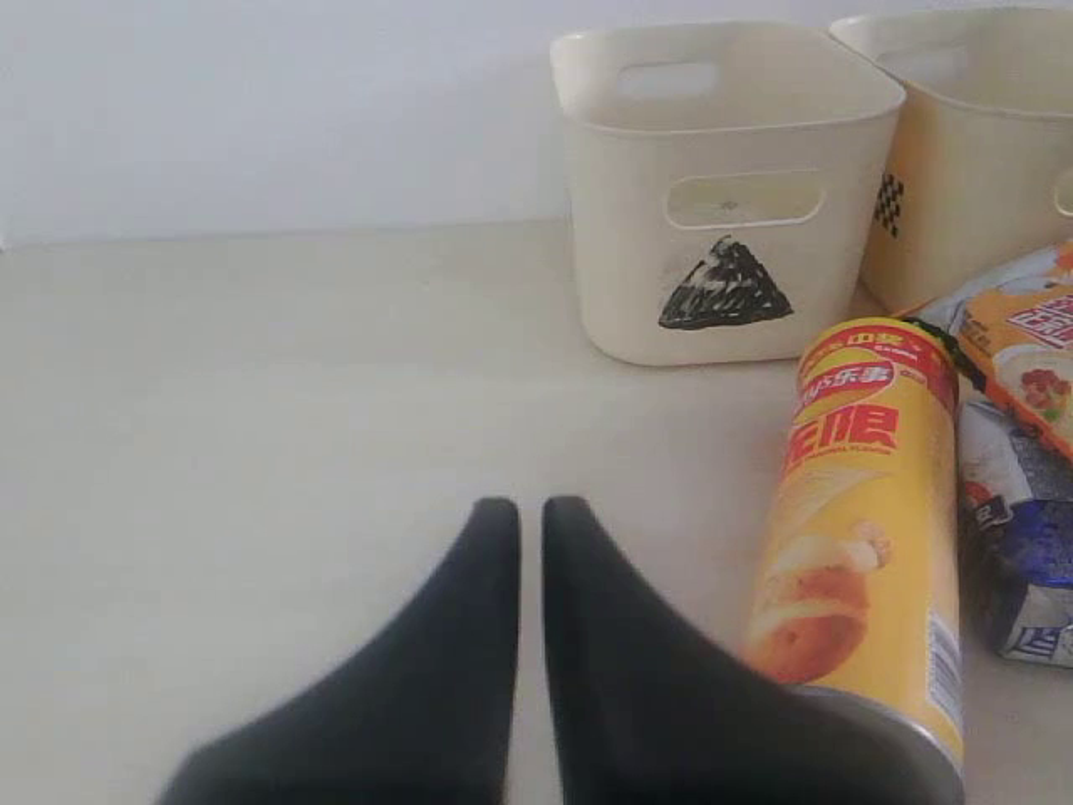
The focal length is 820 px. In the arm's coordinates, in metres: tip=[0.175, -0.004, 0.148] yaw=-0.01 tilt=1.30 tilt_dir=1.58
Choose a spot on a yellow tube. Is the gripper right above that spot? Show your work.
Yellow tube: at (864, 522)
Going straight down, the gripper lands: below the picture
Error right in the picture ≈ 0.102 m
Error up in the picture ≈ 0.111 m
Picture right, in the arm's axes = (cos(yaw), sin(yaw)) = (cos(-0.01), sin(-0.01)) = (1.000, -0.010)
Picture up, in the arm's axes = (-sin(yaw), cos(yaw)) = (0.010, 1.000)
Move = error right × picture right + error up × picture up = 0.102 × (1.000, -0.010) + 0.111 × (0.010, 1.000) = (0.103, 0.110) m
New position = tip + move = (0.175, -0.004) + (0.103, 0.110) = (0.278, 0.106) m
Length of the move = √(0.103² + 0.110²) = 0.151 m
Lined up (within 0.02 m)? 0.151 ≥ 0.02, so no
